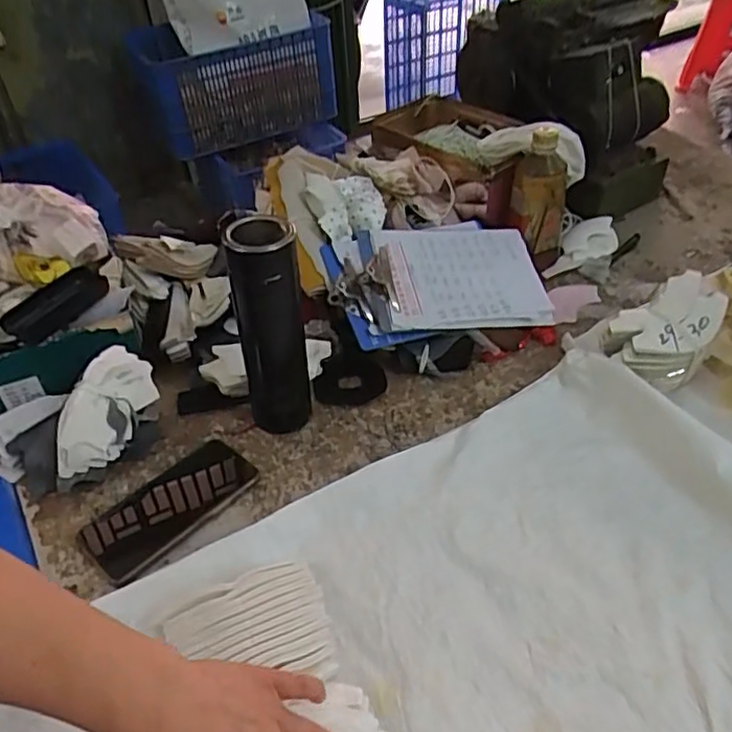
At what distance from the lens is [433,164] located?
88.7 centimetres

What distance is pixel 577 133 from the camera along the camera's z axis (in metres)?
0.879

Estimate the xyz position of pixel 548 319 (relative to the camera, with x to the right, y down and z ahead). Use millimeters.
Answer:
(226, -58, 796)

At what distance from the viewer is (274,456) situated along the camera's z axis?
0.665 metres

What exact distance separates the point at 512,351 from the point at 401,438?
0.190m

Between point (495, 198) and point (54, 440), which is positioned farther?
point (495, 198)

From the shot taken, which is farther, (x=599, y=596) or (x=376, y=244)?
(x=376, y=244)

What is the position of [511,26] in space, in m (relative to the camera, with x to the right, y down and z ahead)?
(0.229, -0.533, 1.012)

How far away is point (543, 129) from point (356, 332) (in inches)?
14.55

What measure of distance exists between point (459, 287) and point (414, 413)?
0.610 ft

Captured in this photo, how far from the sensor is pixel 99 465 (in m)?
0.624

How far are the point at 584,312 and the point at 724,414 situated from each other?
0.660 feet

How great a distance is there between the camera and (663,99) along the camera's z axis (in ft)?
3.218

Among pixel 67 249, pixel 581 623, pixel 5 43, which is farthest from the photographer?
pixel 5 43

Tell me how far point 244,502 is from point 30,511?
20.6 cm

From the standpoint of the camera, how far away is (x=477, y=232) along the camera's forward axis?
2.823 feet

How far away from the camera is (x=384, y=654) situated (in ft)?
1.654

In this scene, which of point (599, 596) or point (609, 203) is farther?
point (609, 203)

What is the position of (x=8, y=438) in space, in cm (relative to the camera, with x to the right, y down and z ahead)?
(-35.7, 7.3, 64.5)

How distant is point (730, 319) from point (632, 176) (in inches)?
14.12

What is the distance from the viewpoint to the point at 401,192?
84.6 cm

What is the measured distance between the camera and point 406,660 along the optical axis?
0.502 metres

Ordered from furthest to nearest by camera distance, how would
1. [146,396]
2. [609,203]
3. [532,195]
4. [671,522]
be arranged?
[609,203], [532,195], [146,396], [671,522]
